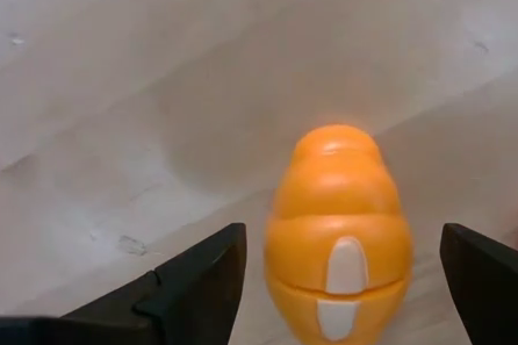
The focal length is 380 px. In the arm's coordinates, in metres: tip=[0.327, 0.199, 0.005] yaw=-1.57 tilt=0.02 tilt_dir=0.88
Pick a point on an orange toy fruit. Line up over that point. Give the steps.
Orange toy fruit: at (339, 249)
Where the gripper would land: (351, 243)
Error right in the picture ≈ -0.004 m
Error up in the picture ≈ 0.007 m
Picture right, in the arm's axes = (cos(yaw), sin(yaw)) = (cos(-1.57), sin(-1.57)) = (0.001, -1.000)
Picture up, in the arm's axes = (-sin(yaw), cos(yaw)) = (1.000, 0.001)
Move = error right * picture right + error up * picture up = -0.004 * (0.001, -1.000) + 0.007 * (1.000, 0.001) = (0.007, 0.004) m
Goal = tip + move = (0.327, 0.199) + (0.007, 0.004) = (0.334, 0.203) m
Distance to move = sqrt(0.007^2 + 0.004^2) = 0.008 m
Lined up before moving (within 0.02 m)? 0.008 < 0.02, so yes
